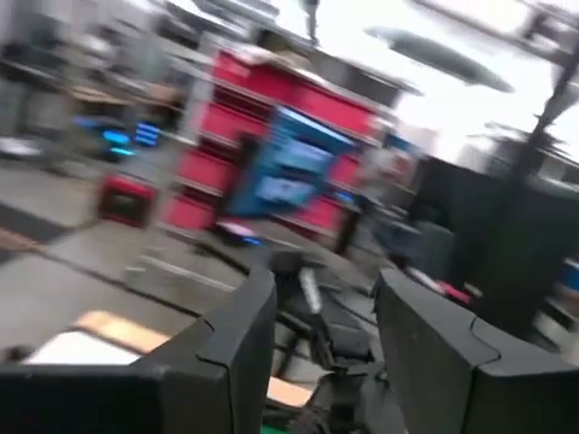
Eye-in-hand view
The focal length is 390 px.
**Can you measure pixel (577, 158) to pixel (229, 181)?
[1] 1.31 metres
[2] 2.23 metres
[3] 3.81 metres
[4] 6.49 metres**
3

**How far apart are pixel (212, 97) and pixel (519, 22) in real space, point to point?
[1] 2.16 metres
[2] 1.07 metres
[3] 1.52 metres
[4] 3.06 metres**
4

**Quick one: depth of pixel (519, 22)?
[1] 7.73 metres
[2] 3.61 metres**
2

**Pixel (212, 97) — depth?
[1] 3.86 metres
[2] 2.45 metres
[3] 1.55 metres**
2

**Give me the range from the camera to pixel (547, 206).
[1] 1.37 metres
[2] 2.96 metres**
2

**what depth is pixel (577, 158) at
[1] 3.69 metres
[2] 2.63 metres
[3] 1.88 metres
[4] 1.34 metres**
1

